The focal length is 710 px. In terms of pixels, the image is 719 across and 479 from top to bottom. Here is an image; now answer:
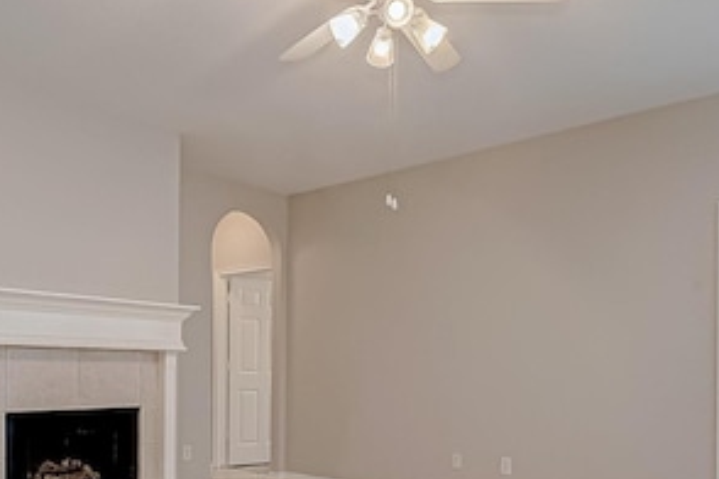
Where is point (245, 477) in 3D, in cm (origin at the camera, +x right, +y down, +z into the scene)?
(-105, 219, 629)

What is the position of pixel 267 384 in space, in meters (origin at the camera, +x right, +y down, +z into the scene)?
(-1.01, 1.60, 7.59)

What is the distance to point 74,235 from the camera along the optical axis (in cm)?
430

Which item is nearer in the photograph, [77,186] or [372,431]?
[77,186]

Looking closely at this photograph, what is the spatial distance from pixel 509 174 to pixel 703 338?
5.66 ft

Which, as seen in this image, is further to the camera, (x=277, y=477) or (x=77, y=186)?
(x=277, y=477)

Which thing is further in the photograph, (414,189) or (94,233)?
(414,189)

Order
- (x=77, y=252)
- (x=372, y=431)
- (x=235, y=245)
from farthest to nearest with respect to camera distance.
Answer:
1. (x=235, y=245)
2. (x=372, y=431)
3. (x=77, y=252)

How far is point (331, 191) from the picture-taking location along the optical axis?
637cm

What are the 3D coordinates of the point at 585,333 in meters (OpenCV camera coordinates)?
(1.48, 0.64, 4.71)

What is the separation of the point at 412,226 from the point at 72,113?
2650mm

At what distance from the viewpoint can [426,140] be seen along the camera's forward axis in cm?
520

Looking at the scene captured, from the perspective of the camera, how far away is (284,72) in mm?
4022

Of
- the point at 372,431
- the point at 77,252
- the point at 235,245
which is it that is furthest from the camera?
the point at 235,245

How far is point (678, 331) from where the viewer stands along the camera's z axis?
4.34m

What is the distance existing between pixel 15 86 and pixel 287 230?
9.68 ft

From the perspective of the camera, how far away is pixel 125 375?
14.5 ft

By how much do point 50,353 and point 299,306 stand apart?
8.92 ft

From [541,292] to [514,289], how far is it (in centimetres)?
21

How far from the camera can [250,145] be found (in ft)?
17.3

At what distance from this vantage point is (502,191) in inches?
207

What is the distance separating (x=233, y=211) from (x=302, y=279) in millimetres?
874

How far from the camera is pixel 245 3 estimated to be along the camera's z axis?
3.27 meters
